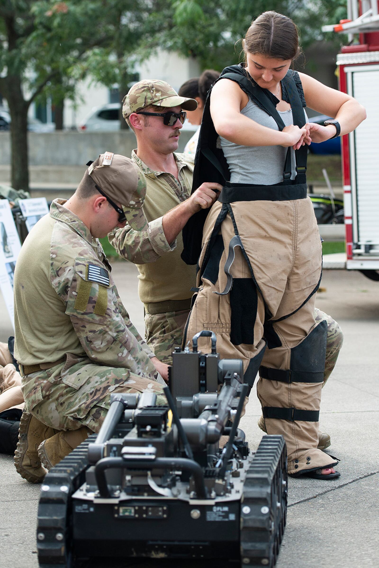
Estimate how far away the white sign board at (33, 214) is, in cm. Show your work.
Edges: (19, 199), (30, 231)
Real size ≈ 31.4 cm
Size in pixels = √((30 − 19)² + (231 − 199)²) = 34 px
Focal length ≈ 1500 px
Distance = focal length × real size ÷ size in pixels = 1500 × 31.4 ÷ 34 = 1385.3 cm
